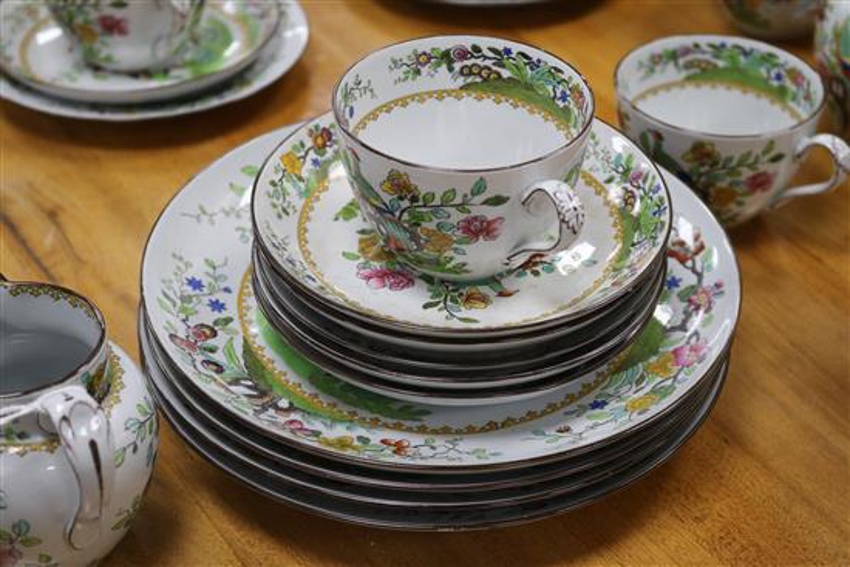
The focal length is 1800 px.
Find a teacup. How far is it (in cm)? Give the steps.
Position in the image: (465, 150)
Opposite edges: (339, 85), (583, 212)
Size in the image = √((583 - 339)² + (212 - 85)²) = 275 px
True size ≈ 10.4 cm
Distance from the camera = focal length · true size / size in the image = 1800 · 10.4 / 275 = 68.1 cm
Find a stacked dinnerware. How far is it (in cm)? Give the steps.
Position in the image: (427, 306)
Opposite edges: (139, 320), (737, 292)
Size in the image = √((737 - 139)² + (320 - 292)²) = 599 px
True size ≈ 21.5 cm
Distance from the camera = focal length · true size / size in the image = 1800 · 21.5 / 599 = 64.6 cm
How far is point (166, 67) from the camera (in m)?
0.858
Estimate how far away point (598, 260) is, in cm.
66.9
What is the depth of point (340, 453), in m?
0.605
